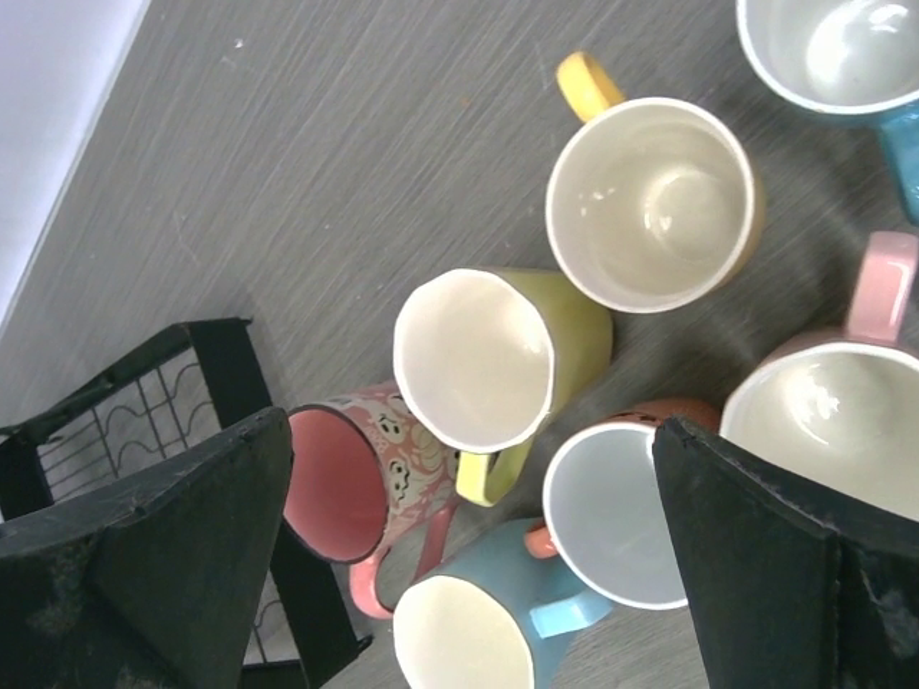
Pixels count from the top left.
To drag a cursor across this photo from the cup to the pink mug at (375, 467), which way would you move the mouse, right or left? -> left
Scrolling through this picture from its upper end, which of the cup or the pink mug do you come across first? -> the cup
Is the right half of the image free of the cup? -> no
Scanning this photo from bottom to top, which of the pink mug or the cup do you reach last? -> the cup
